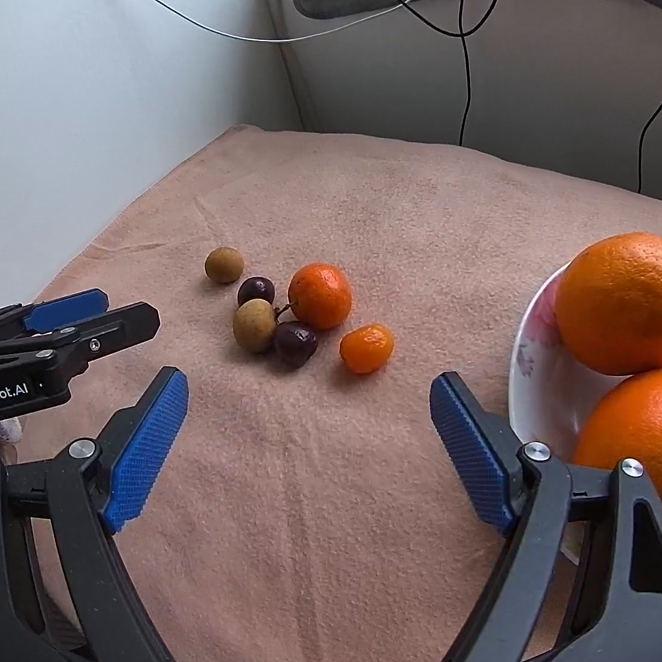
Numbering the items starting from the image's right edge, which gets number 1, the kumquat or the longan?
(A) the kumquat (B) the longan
(A) the kumquat

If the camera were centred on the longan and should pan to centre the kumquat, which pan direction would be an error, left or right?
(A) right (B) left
(B) left

